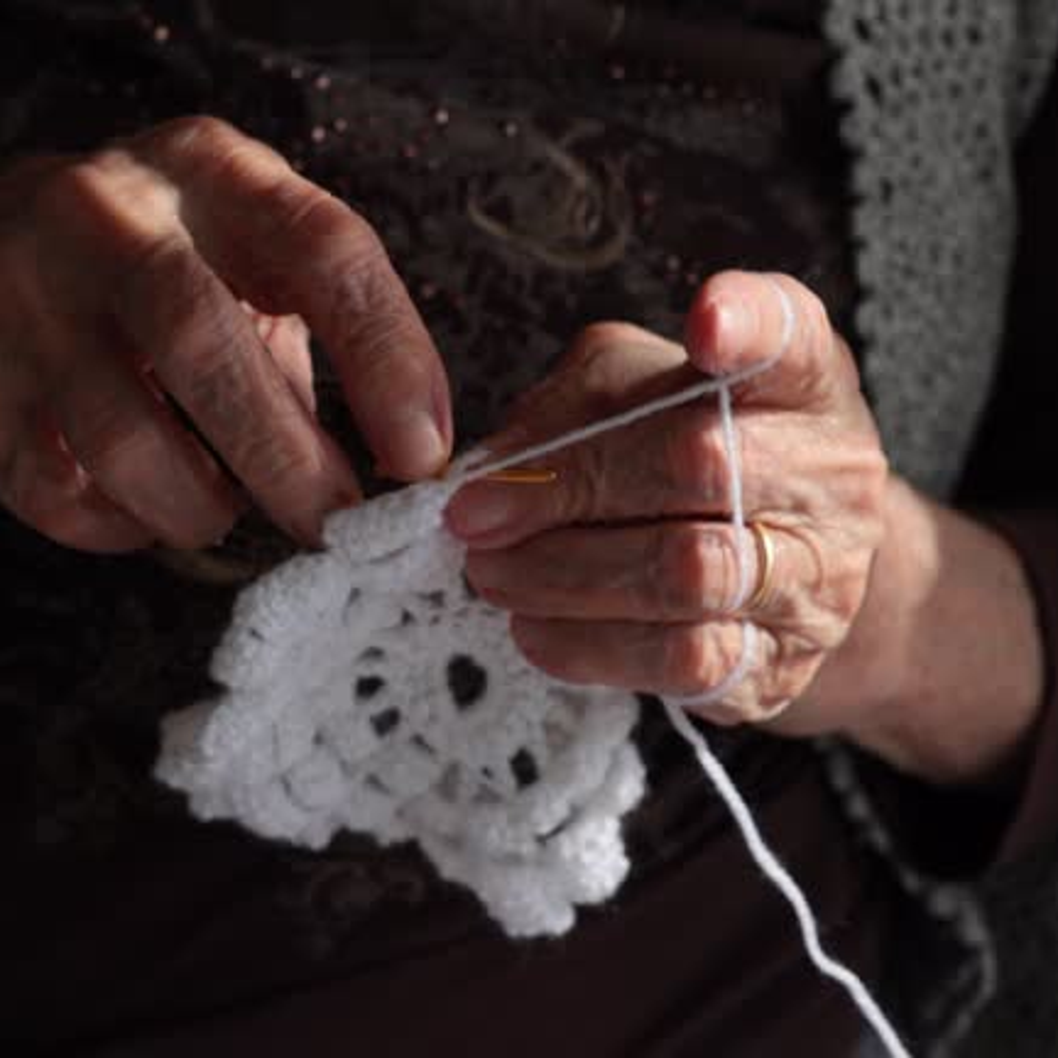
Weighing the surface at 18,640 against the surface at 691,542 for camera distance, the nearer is the surface at 691,542.
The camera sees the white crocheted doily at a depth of 52.4 cm.
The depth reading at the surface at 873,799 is 61.0 cm.
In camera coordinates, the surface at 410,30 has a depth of 53.4 cm.
